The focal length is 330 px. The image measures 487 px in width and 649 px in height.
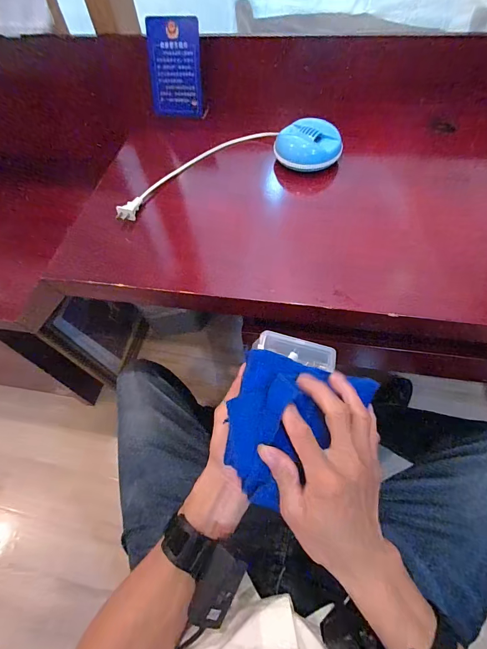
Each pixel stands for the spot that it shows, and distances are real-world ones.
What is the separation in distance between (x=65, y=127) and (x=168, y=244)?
1.398 feet

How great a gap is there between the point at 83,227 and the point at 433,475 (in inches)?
45.34

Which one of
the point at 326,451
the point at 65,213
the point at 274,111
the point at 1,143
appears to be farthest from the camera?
the point at 65,213

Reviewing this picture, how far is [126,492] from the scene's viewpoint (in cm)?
51.5

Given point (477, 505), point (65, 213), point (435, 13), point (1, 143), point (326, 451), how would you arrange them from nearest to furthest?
point (326, 451) → point (477, 505) → point (435, 13) → point (1, 143) → point (65, 213)

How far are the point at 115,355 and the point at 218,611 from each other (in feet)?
3.206

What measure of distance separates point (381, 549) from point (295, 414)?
0.133 m

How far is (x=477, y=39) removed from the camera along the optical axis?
588 millimetres

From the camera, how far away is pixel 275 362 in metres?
0.337

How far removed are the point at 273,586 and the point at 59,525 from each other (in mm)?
1083

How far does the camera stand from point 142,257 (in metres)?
1.179

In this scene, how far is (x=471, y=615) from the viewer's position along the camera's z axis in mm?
409

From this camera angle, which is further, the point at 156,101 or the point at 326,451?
the point at 156,101

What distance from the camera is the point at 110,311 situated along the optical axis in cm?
115.3

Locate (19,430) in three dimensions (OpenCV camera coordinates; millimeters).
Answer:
(-1119, 528, 1669)

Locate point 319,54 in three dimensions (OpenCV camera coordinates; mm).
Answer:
(154, -547, 676)

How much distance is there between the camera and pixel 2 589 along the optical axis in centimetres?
99.9

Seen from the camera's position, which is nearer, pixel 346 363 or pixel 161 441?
pixel 161 441

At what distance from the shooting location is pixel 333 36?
0.649m

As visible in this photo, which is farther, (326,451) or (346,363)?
(346,363)

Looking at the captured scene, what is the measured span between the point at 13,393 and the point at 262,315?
1.307 metres

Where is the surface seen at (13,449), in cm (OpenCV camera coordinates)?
(-114.1, 62.1, 165.7)

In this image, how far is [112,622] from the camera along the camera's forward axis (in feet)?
1.038
